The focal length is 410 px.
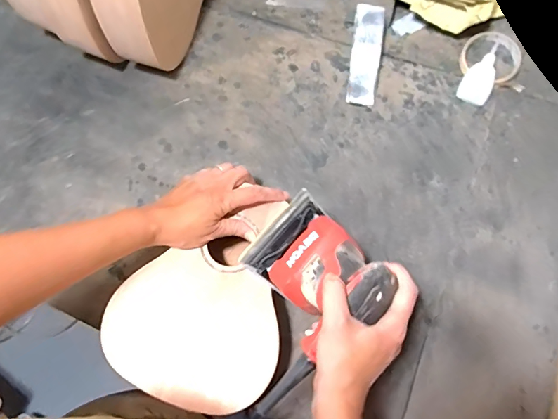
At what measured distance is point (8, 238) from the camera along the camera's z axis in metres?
0.36

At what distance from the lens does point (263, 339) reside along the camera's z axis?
46.8 centimetres

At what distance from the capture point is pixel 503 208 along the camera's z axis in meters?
0.56

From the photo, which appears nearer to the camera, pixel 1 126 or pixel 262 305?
pixel 262 305

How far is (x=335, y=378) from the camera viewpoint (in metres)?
0.36

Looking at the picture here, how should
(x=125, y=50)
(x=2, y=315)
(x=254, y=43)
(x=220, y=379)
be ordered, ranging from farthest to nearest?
(x=254, y=43), (x=125, y=50), (x=220, y=379), (x=2, y=315)

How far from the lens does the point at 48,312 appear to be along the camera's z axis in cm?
137.1

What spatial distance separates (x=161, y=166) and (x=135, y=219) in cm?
17.5

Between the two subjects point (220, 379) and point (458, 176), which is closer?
point (220, 379)

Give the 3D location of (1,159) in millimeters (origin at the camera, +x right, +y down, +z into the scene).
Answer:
(-414, -74, 610)

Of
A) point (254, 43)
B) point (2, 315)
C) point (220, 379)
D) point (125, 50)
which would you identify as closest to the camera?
point (2, 315)

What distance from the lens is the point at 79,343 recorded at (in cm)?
130.3

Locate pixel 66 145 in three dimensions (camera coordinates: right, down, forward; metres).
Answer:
(-0.321, -0.097, 0.618)

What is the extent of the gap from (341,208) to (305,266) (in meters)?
0.17

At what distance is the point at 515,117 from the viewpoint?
593 mm

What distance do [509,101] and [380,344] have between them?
435 mm

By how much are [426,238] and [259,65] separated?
35.9 centimetres

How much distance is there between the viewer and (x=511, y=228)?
1.811 feet

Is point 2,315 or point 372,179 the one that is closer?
point 2,315

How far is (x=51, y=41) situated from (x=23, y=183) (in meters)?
0.24

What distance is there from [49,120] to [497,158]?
66.5 cm

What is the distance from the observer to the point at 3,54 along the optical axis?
2.171ft

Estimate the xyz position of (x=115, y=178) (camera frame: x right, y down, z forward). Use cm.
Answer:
(-24.1, -4.6, 60.3)
